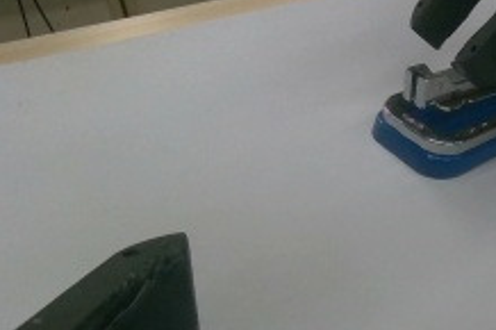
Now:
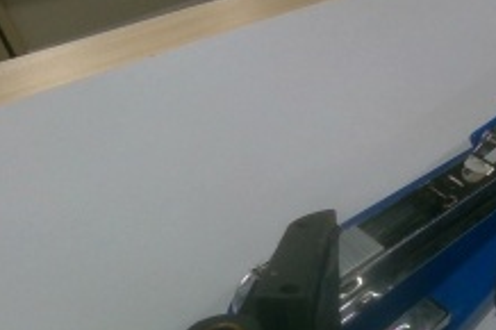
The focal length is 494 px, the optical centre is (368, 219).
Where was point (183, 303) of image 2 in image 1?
[345, 118]
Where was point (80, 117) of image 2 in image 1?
[263, 29]
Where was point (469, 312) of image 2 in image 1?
out of view
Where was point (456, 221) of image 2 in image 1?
out of view
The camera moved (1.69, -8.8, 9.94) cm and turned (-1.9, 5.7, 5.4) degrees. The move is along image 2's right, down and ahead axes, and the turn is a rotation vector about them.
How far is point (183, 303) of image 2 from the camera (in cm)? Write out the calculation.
In image 1: (345, 118)
Lens distortion: small
Corrected for the turn = (345, 118) rotated by (1.9, -5.7, -5.4) degrees = (285, 105)
Disparity in y = 105 - 303 = -198 px
Pixels from centre = 105 - 219 = -114 px
Depth = (focal length · move down - pixels from centre · move ahead) / disparity = (494 · (-8.8) - (-114) · 9.94) / (-198) = (-4347.2 - (-1133.16)) / (-198) = -3214.04 / (-198) = 16.2 cm
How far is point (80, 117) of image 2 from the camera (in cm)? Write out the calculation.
In image 1: (263, 29)
Lens distortion: small
Corrected for the turn = (263, 29) rotated by (1.9, -5.7, -5.4) degrees = (189, 18)
Disparity in x = 189 - 80 = 109 px
Pixels from centre = 189 - 368 = -179 px
Depth = (focal length · move right - pixels from centre · move ahead) / disparity = (494 · 1.69 - (-179) · 9.94) / 109 = (834.86 - (-1779.26)) / 109 = 2614.12 / 109 = 24.0 cm
